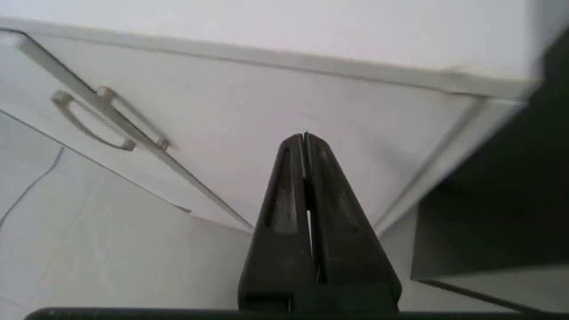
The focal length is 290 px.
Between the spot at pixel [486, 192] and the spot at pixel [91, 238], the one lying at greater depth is the spot at pixel [91, 238].
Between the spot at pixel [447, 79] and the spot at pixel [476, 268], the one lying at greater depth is the spot at pixel [476, 268].
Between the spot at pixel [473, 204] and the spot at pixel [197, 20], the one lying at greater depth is the spot at pixel [473, 204].
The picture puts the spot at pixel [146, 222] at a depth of 1078 mm.
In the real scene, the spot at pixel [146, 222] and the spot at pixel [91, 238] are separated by 222 mm, point to point.
